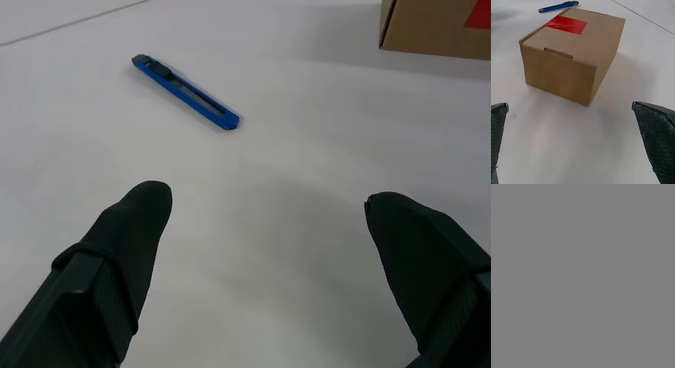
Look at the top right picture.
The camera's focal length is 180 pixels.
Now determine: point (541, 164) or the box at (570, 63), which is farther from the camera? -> the box at (570, 63)
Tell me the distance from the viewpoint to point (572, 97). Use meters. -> approximately 0.226 meters
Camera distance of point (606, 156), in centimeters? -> approximately 17.9 centimeters
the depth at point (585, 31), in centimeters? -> approximately 24.7 centimeters
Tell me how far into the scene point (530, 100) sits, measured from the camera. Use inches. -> approximately 8.8 inches
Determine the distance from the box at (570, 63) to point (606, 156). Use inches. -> approximately 4.0 inches
